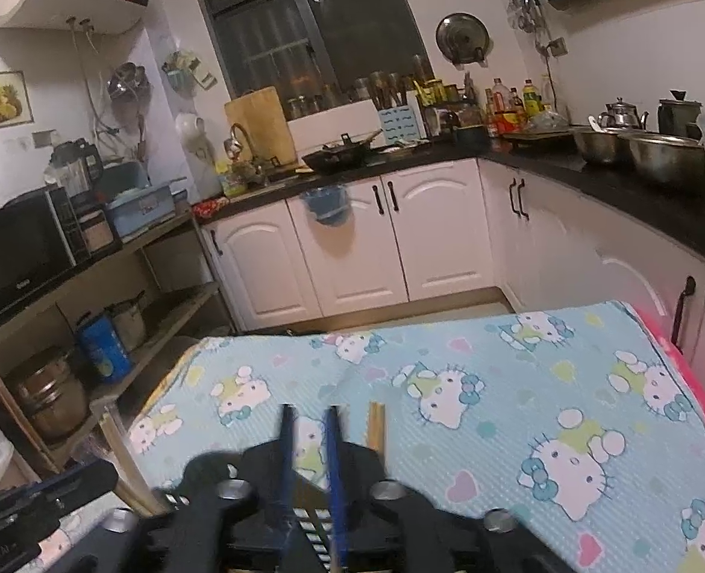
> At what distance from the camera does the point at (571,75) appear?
It's roughly 1.2 m from the lens.
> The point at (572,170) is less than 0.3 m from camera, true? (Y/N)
N
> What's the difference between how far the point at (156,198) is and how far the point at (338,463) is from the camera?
I'd say 1.3 m.
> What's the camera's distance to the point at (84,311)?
Around 1.2 m.
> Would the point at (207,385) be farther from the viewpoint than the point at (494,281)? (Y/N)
N
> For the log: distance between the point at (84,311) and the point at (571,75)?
Roughly 2.3 m.
